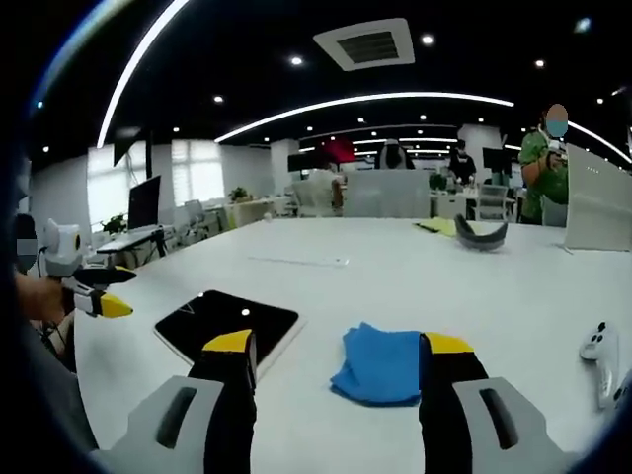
- Find the distance between the spot at pixel x=212, y=230 and the camera. Tell me briefly.
- Estimated at 3.72 meters.
- So how far away from us is the spot at pixel x=455, y=101 in this picture? Tell me briefly.
- Around 3.26 meters.
- How much more remote from the camera is the spot at pixel x=344, y=231 than the spot at pixel x=374, y=249? Tell me briefly.
- 0.22 meters more distance.
- which one is more distant the spot at pixel x=461, y=198 or the spot at pixel x=450, y=177
Tell me briefly.
- The spot at pixel x=450, y=177 sits farther back.
- Give the depth of the spot at pixel x=269, y=150 relative to the camera. Tell me briefly.
- Approximately 5.86 meters.
